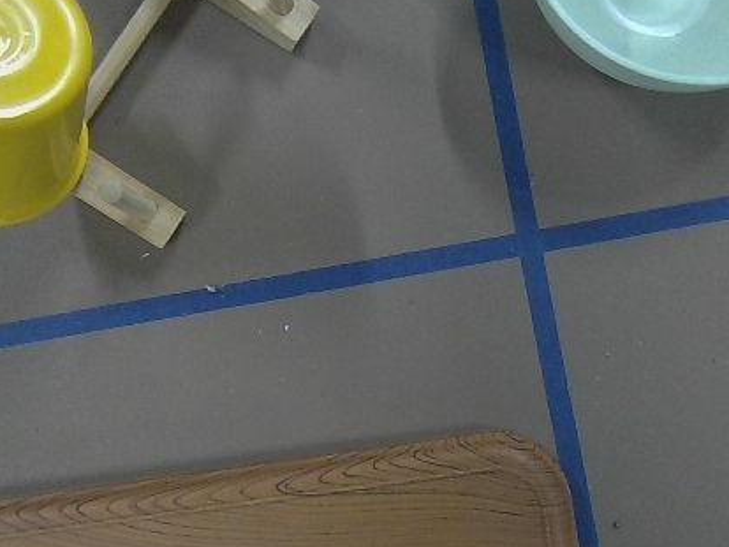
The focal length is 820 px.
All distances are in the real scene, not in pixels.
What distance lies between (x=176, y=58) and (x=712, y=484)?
29.0 cm

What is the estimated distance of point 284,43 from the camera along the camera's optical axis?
350 millimetres

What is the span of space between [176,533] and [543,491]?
0.147m

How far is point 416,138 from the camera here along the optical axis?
353 mm

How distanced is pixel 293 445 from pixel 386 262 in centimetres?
8.6

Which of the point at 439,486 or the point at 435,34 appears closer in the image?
the point at 439,486

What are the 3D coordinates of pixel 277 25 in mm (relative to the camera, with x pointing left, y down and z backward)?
(35, -101, -339)

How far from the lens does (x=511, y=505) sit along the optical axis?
0.321m

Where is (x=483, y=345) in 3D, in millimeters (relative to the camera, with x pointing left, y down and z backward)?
(-50, 30, -342)

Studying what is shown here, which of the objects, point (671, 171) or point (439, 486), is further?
point (671, 171)

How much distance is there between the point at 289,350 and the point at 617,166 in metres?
0.160

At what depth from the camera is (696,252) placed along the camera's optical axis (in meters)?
0.344

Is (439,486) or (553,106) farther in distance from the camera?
(553,106)

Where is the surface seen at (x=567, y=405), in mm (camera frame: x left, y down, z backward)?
(-85, 55, -339)

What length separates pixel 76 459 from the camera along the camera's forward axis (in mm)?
342

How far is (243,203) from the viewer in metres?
0.352

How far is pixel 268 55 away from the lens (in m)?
0.358

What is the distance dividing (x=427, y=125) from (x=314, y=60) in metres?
0.056

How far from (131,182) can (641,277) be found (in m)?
0.215

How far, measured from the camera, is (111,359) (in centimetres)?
34.6

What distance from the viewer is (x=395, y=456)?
32.6cm
